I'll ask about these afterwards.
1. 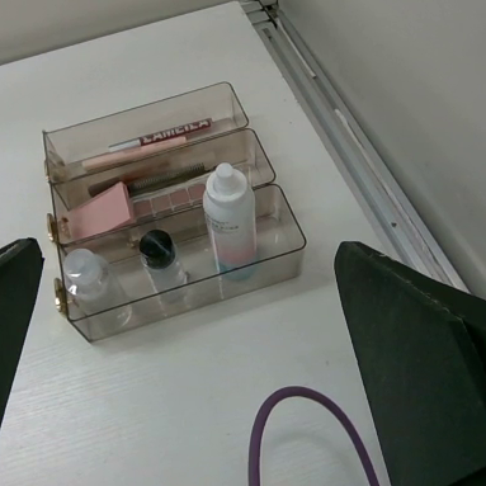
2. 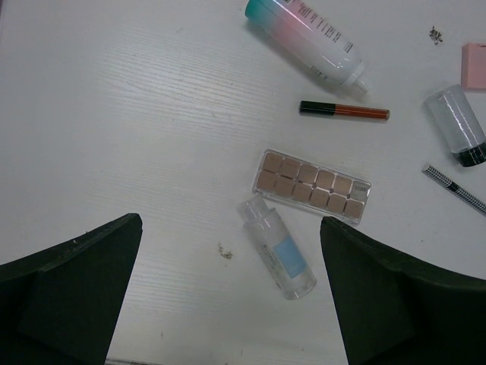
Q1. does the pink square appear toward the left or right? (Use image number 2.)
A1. Right.

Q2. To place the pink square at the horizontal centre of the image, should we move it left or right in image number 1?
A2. Right.

